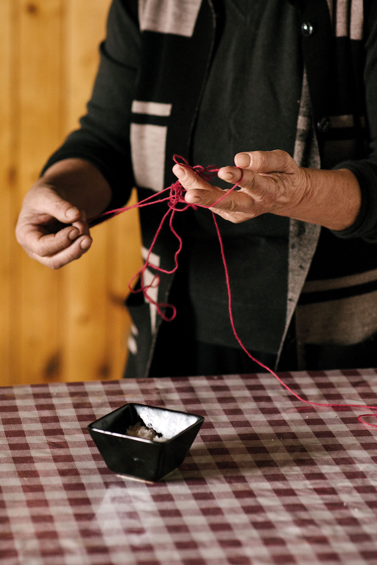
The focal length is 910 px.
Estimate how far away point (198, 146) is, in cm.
118.2
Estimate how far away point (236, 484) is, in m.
0.866
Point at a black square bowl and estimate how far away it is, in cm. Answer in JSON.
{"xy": [141, 448], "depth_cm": 83.8}
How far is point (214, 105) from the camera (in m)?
1.177
